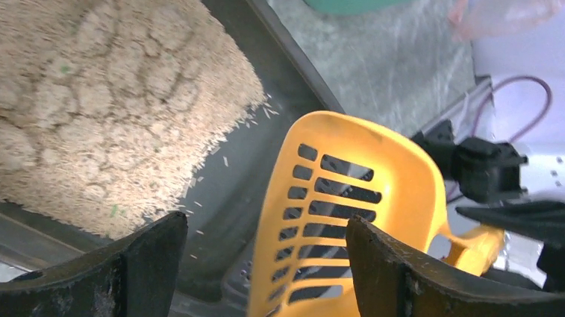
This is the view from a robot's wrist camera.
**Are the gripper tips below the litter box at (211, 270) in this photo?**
no

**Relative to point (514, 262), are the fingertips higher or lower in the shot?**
higher

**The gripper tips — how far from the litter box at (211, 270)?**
about 22.7 centimeters

